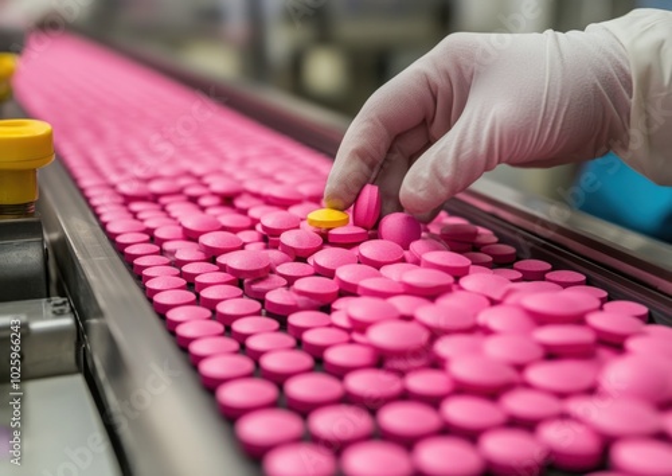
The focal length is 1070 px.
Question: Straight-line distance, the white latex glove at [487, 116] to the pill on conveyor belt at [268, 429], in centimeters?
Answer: 18.8 centimeters

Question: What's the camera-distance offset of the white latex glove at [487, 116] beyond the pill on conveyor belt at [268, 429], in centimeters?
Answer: 12.8 centimeters

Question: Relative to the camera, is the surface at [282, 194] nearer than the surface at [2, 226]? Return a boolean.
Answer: False

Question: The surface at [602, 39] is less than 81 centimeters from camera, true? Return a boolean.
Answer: True

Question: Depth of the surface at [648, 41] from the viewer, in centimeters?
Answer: 45.7 centimeters

